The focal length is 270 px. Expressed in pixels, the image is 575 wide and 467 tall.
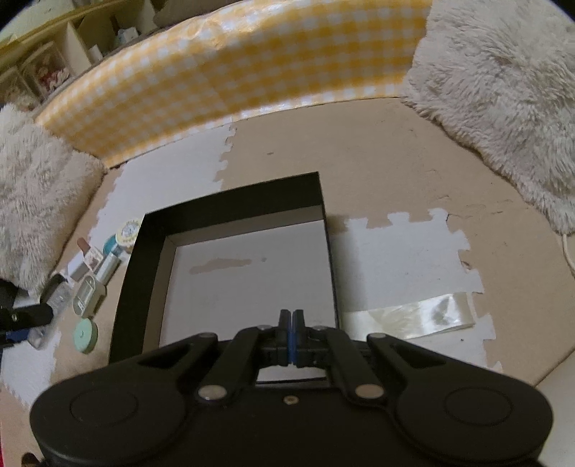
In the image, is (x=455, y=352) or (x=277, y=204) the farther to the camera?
(x=277, y=204)

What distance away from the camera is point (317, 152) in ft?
1.191

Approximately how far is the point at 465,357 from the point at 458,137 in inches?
11.37

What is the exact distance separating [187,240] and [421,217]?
0.908 ft

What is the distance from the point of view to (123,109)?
15.70 inches

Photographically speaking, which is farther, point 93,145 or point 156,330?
point 93,145

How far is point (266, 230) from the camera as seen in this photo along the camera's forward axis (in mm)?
300

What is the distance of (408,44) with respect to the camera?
0.318 metres

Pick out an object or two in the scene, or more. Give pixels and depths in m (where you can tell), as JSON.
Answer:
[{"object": "black box", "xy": [230, 201], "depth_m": 0.266}, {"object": "yellow checkered panel", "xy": [234, 68], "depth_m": 0.364}, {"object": "mint round tin", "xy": [85, 335], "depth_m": 0.270}, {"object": "clear plastic sleeve", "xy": [406, 320]}]

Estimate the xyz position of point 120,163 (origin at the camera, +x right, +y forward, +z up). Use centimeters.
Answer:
(-42.7, 53.4, 21.0)

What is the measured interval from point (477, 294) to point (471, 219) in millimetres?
91

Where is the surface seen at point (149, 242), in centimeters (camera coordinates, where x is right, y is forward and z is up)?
(-16.2, 27.1, 0.7)

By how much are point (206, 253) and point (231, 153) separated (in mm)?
195

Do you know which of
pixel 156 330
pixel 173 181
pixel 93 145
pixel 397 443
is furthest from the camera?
pixel 93 145

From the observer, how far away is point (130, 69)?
326 millimetres

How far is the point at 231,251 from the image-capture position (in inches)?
11.68

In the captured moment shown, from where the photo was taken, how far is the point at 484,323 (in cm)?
19.2

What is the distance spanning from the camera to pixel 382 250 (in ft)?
0.846
